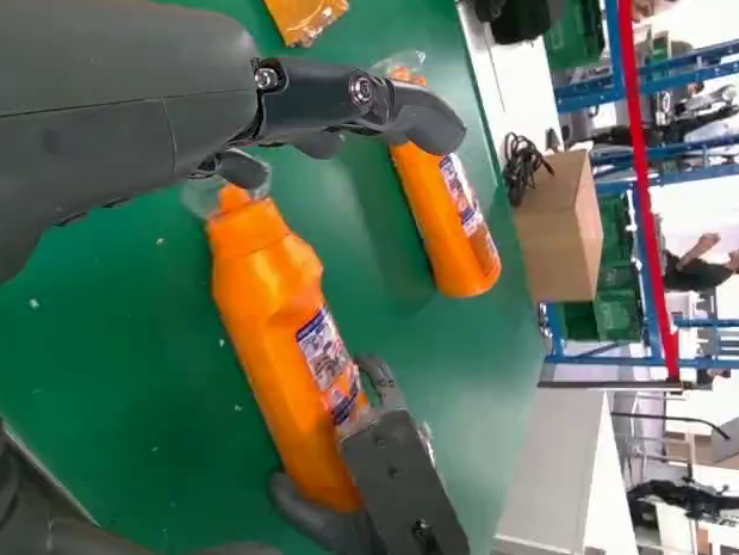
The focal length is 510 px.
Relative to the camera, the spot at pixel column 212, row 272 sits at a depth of 35 cm.
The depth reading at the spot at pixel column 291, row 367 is 33 cm.
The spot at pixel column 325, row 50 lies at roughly 50 cm from the camera.
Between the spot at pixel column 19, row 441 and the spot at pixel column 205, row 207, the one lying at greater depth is the spot at pixel column 205, row 207.
